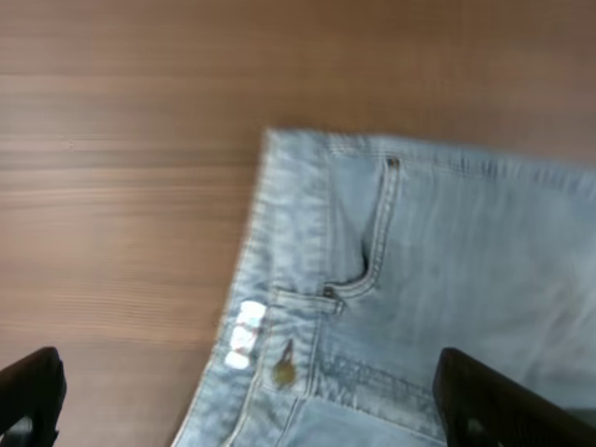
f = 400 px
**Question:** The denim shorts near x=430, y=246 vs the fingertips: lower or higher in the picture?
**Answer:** higher

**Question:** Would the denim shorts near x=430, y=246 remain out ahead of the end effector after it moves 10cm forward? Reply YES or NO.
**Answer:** YES

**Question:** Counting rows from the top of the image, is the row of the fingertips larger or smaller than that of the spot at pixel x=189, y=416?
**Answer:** smaller

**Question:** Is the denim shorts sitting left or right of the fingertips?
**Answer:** right

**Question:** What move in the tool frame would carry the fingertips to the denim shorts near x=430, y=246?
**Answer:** right by 14.1cm; down by 8.4cm; forward by 20.8cm

